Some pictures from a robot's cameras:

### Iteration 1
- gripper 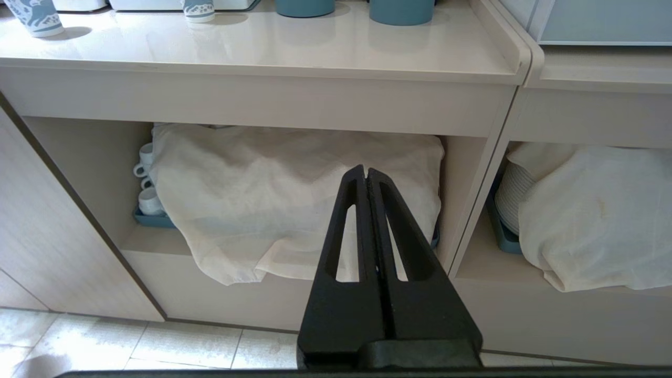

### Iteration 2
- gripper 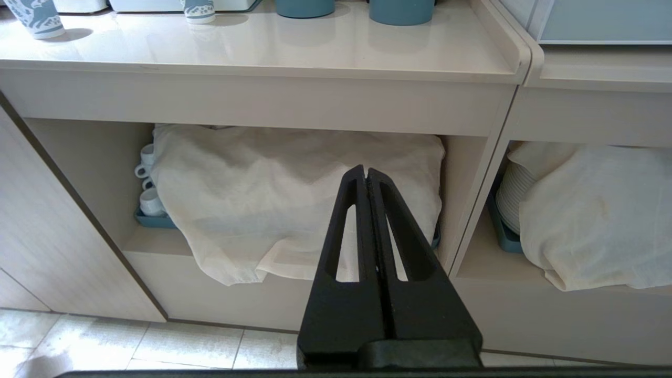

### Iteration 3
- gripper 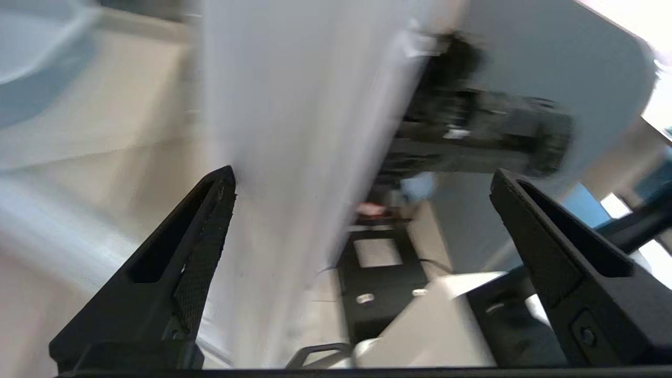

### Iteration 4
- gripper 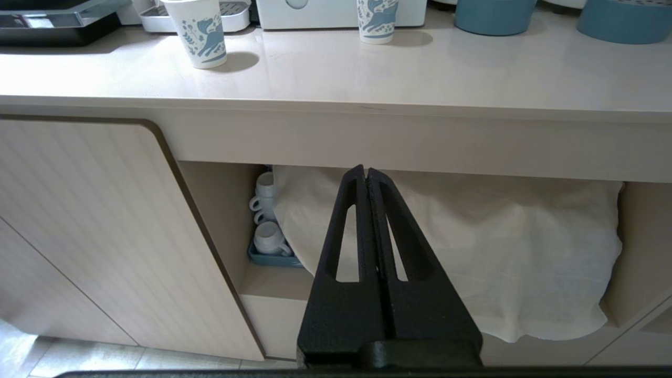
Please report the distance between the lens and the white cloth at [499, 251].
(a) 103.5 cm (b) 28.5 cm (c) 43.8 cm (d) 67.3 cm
d
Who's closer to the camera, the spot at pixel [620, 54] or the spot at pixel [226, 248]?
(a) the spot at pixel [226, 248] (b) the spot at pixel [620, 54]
b
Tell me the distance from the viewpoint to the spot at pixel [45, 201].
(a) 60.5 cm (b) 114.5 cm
a
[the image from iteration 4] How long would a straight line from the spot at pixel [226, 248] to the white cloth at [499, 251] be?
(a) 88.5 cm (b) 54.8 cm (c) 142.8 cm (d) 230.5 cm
b
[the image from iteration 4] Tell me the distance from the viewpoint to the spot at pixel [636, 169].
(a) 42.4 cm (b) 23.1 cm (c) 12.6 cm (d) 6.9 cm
a
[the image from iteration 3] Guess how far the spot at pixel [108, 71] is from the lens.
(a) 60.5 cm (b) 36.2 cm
a
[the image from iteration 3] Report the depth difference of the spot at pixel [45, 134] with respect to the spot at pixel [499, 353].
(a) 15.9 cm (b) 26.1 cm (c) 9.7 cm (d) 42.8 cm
b
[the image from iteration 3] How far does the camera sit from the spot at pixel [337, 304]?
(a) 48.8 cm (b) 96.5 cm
a
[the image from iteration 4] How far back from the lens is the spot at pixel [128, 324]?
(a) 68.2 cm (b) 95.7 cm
b
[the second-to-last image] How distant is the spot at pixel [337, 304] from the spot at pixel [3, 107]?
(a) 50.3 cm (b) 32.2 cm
a
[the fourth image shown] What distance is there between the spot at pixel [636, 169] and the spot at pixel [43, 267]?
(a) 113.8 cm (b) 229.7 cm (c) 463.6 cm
a
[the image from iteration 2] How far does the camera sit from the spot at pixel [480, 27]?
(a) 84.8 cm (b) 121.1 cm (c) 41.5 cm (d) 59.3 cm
d
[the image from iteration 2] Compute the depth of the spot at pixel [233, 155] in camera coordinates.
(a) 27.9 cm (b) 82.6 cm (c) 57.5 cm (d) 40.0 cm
b
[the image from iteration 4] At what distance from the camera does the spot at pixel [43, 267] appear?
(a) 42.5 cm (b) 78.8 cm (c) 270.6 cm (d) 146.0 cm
b
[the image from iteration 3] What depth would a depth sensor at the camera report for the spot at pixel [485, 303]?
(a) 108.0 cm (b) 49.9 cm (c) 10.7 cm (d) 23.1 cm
d
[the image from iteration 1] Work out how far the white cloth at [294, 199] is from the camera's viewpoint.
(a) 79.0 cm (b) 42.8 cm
a
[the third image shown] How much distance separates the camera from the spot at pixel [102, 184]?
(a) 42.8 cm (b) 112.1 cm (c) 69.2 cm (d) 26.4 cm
a
